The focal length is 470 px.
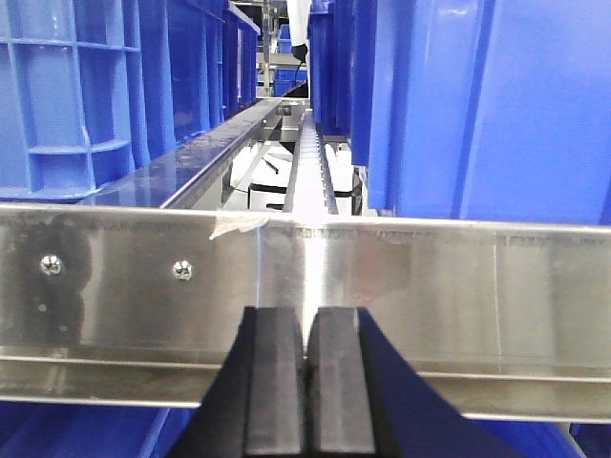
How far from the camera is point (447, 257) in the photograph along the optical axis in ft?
0.686

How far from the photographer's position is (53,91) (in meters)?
0.237

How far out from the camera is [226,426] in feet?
0.244

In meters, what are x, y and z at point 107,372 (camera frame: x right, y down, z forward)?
(-0.091, 0.072, 0.219)

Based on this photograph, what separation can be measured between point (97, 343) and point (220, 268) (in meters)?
0.066

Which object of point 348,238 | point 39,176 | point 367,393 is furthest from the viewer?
point 39,176

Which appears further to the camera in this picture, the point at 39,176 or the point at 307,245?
the point at 39,176

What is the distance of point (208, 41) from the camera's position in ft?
1.772

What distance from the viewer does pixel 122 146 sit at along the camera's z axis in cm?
27.5

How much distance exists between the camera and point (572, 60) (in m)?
0.208

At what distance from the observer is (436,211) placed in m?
0.234

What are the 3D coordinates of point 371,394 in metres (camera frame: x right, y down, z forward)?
(0.011, 0.031, 0.082)

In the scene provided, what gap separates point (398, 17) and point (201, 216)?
5.23 inches

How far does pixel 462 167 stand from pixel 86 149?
186 millimetres

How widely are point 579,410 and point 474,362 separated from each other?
5.8 centimetres

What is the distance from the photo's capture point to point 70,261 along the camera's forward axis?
0.708 ft

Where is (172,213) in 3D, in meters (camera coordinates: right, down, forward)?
(-0.060, 0.000, 0.215)

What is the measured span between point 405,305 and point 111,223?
13.8 centimetres

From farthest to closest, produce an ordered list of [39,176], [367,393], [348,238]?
1. [39,176]
2. [348,238]
3. [367,393]

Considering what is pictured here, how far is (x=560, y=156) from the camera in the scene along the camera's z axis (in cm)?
22.3

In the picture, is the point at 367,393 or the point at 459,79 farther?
the point at 459,79

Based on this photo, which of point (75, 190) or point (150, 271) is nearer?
point (150, 271)
